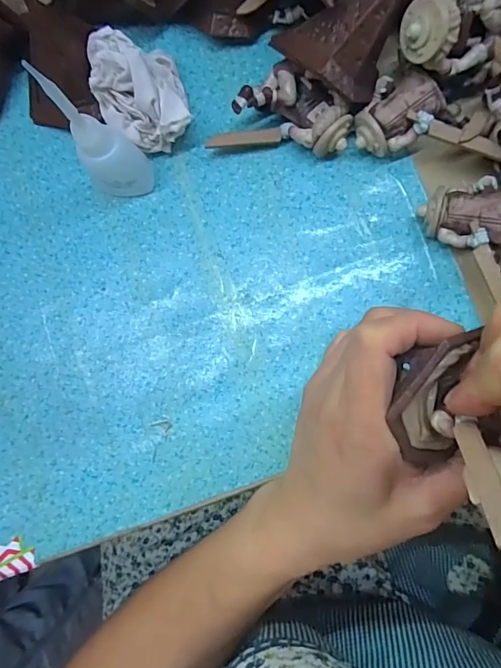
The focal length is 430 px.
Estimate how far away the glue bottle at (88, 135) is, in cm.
22.7
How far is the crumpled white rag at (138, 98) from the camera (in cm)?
25.1
